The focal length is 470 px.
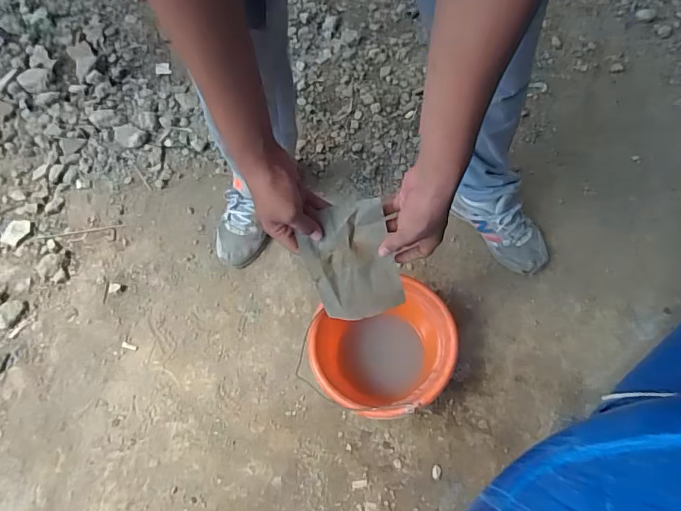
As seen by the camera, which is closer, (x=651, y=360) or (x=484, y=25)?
(x=484, y=25)

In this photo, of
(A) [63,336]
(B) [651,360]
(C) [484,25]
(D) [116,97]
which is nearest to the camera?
(C) [484,25]

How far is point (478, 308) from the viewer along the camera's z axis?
945 millimetres

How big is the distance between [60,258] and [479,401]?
920 millimetres

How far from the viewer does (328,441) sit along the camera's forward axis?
87.4cm

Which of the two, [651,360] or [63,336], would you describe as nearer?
[651,360]

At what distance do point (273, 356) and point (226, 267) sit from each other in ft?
0.726

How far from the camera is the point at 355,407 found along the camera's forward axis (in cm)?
74.0

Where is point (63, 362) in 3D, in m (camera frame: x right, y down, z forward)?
(-0.556, 0.216, 0.947)

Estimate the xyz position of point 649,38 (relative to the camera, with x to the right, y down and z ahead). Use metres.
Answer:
(0.802, -0.563, 1.197)

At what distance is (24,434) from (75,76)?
33.42 inches

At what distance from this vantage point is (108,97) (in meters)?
1.179

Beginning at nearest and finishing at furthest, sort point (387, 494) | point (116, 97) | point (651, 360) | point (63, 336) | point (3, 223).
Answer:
point (651, 360), point (387, 494), point (63, 336), point (3, 223), point (116, 97)

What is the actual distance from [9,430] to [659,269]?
4.371 ft

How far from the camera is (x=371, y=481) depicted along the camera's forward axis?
846mm

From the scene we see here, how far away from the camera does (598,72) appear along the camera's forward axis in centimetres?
116.9

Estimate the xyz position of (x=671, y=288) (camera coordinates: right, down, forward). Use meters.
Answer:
(0.664, 0.066, 0.925)

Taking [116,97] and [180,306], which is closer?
[180,306]

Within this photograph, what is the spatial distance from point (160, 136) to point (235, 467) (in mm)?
769

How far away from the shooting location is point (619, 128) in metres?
1.104

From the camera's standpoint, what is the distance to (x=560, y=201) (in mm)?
1039

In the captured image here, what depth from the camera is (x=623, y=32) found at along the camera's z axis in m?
1.212

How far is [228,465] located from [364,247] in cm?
54.8
